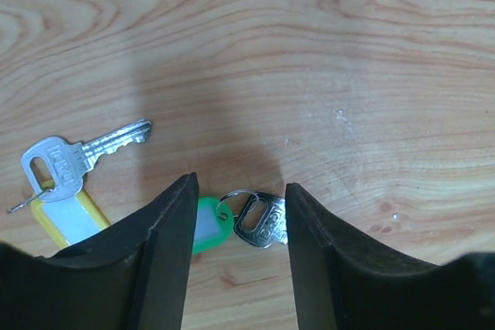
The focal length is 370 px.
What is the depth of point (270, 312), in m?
0.174
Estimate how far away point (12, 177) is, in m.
0.150
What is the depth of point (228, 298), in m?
0.170
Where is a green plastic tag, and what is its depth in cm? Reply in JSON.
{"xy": [214, 224], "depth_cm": 15.8}
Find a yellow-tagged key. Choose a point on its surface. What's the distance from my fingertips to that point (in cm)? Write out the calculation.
Where the fingertips would meet: pixel (238, 186), depth: about 14.9 cm
Yellow-tagged key: pixel (70, 220), depth: about 15.3 cm
Forward = object depth - fingertip depth = 15.3 - 14.9 = 0.4 cm
Right of the fingertips: about -7.0 cm
Down from the fingertips: about 1.5 cm
Straight-line distance = sqrt(forward^2 + right^2 + down^2) = sqrt(0.4^2 + (-7.0)^2 + 1.5^2) = 7.2 cm
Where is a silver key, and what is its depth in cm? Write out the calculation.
Location: (68, 161)
Edges: (30, 180), (151, 124)
Span in the image = sqrt((151 - 30)^2 + (180 - 124)^2) = 133 px
Actual span: about 5.4 cm
Distance from the camera = focal length * actual span / span in the image = 370 * 5.4 / 133 = 15.0 cm
